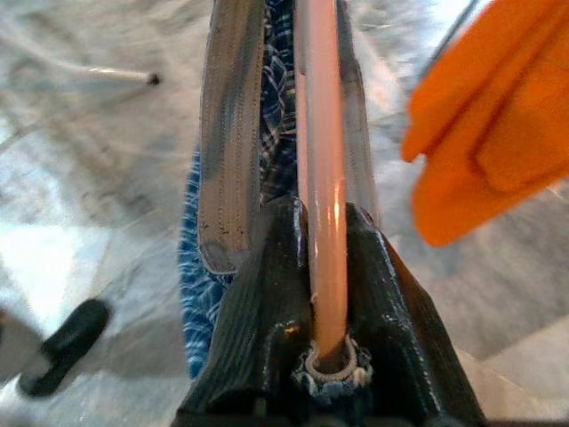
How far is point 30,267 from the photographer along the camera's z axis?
2.436 ft

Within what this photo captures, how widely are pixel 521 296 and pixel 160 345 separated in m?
0.764

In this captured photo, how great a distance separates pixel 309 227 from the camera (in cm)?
6.7

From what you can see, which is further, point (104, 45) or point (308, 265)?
point (104, 45)

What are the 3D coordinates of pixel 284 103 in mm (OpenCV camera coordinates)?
(0, -45, 156)

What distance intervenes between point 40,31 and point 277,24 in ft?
3.761

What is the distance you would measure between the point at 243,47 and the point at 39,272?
78.8 cm

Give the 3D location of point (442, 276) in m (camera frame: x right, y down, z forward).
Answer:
(0.345, 0.145, 0.790)

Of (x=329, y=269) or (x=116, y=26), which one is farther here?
(x=116, y=26)

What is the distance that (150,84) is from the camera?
947 mm

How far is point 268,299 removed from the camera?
2.32 inches

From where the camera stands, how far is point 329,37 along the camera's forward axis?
0.072m

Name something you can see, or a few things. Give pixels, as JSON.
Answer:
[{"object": "hanger", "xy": [321, 151]}]

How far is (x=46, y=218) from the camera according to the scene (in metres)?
0.790

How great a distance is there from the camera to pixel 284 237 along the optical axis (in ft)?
0.227

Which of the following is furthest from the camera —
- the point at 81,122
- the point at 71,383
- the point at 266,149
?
the point at 81,122

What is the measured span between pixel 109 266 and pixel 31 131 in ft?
1.374

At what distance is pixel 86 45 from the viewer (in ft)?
3.237
